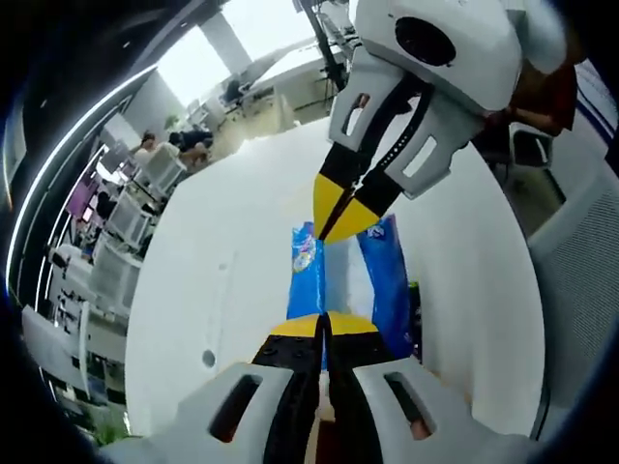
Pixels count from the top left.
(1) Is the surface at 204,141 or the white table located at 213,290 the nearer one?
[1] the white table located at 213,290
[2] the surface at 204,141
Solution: [1] the white table located at 213,290
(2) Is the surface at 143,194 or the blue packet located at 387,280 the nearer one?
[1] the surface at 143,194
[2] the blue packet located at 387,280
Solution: [2] the blue packet located at 387,280
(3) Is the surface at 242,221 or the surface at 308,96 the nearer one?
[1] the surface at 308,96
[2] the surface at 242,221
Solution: [2] the surface at 242,221
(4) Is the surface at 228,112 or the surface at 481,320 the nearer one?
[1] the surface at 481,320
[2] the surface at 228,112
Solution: [1] the surface at 481,320
